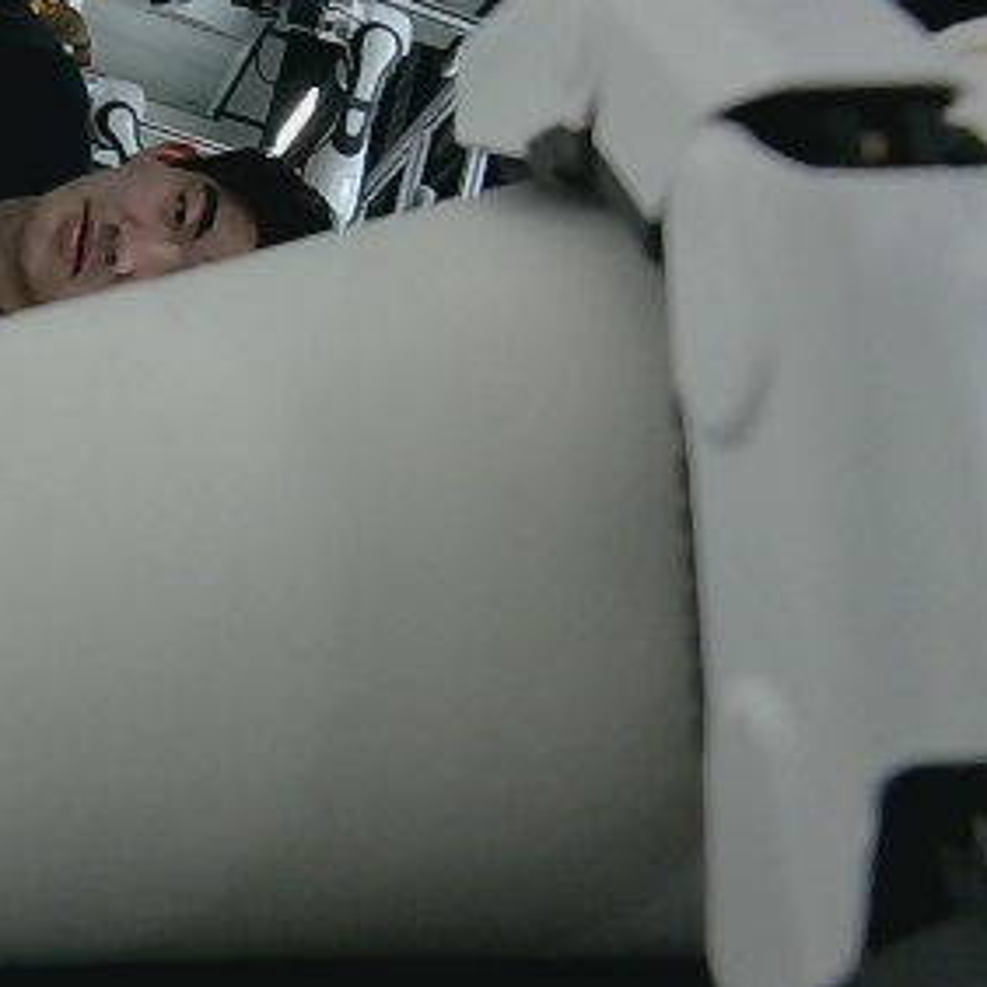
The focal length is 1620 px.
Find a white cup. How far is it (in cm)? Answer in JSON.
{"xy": [246, 593], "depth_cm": 10.9}
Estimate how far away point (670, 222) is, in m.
0.094
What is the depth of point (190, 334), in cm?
12.1
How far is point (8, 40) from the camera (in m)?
1.373
